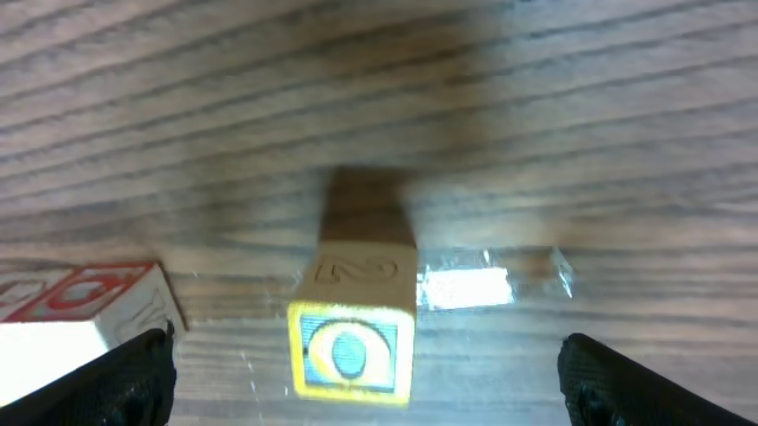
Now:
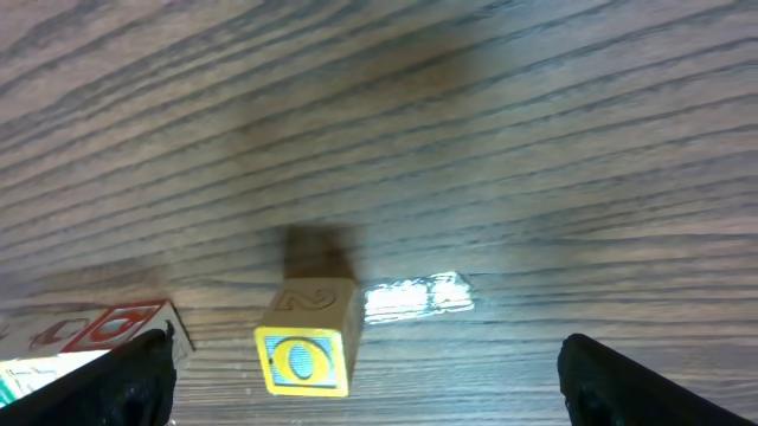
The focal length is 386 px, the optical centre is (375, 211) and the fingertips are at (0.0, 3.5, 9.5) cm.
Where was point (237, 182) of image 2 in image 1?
[271, 99]
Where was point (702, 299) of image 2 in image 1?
out of view
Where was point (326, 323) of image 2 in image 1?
[389, 303]
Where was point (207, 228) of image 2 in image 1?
[222, 166]
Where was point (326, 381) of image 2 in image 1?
[381, 382]
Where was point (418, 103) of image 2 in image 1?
out of view
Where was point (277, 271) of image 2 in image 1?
[311, 231]
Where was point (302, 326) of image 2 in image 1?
[356, 305]
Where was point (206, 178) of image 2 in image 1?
[227, 90]
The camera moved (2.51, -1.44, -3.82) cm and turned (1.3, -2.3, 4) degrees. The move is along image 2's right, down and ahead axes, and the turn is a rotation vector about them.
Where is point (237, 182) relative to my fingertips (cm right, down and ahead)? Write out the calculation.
Same point in image 1: (271, 99)
Lens distortion: small
Without the rotation = (271, 99) rotated by (-1.3, 2.3, -4) degrees = (281, 116)
Parallax in y = 116 - 182 = -66 px
Pixels from centre = 116 - 211 = -95 px
Depth = (focal length * move down - pixels from centre * move ahead) / parallax = (386 * (-1.44) - (-95) * (-3.82)) / (-66) = (-555.84 - 362.9) / (-66) = -918.74 / (-66) = 13.9 cm
Right of the camera = (x - centre x) * depth / focal length = (237 - 375) * 13.9 / 386 = -5.0 cm
Down from the camera = (y - centre y) * depth / focal length = (182 - 211) * 13.9 / 386 = -1.0 cm
From the fingertips = (right, down, depth) - fingertips = (-5.0, -1.0, 13.9) - (0.0, 3.5, 9.5) = (-5.0, -4.5, 4.4) cm
Between the fingers? no
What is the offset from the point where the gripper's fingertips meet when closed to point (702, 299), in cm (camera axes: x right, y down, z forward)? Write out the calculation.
Same point in image 1: out of view, so can't triangulate
Depth ~ 13.7 cm
Right of the camera ~ 11.8 cm
Down from the camera ~ 3.2 cm
From the fingertips = (right, down, depth) - fingertips = (11.8, 3.2, 13.7) - (0.0, 3.5, 9.5) = (11.8, -0.3, 4.2) cm
Between the fingers? no
